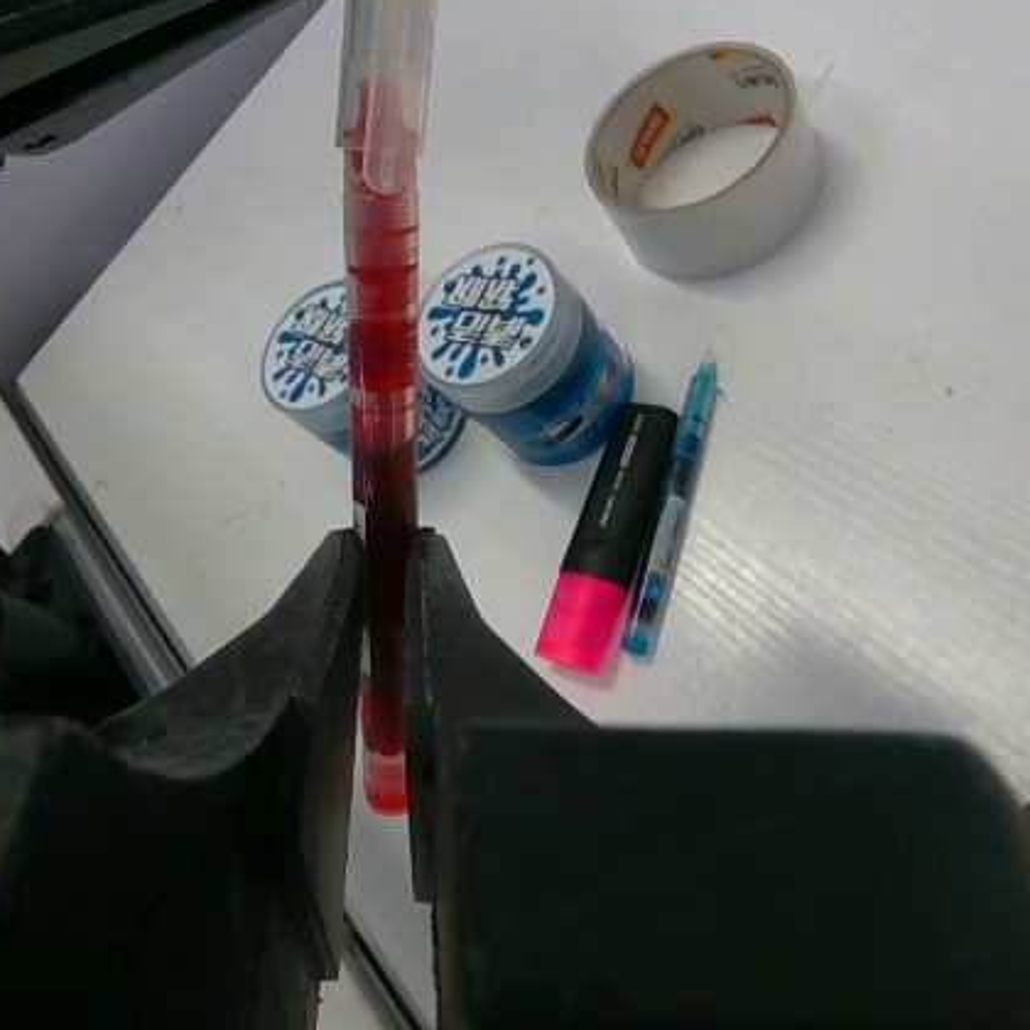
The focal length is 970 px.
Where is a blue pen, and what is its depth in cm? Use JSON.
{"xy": [651, 602], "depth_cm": 34.3}
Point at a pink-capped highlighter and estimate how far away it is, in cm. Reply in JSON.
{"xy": [616, 521], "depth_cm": 35.4}
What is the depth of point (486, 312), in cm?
35.6
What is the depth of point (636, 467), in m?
0.361
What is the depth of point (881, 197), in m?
0.367
